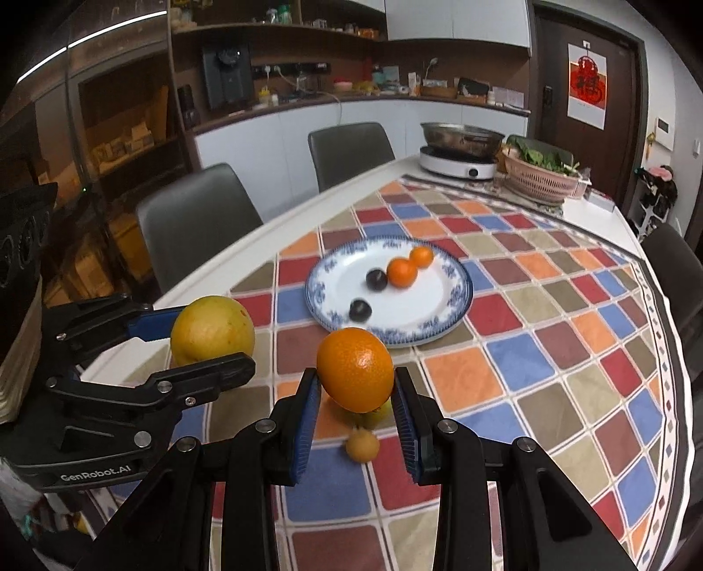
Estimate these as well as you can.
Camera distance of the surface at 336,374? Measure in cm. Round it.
10 cm.

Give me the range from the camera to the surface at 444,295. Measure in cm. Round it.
33 cm.

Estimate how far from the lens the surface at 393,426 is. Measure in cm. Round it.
22 cm.

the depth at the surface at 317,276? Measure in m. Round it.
0.37 m.

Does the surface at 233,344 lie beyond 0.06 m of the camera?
Yes.

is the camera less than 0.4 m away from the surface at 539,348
Yes.

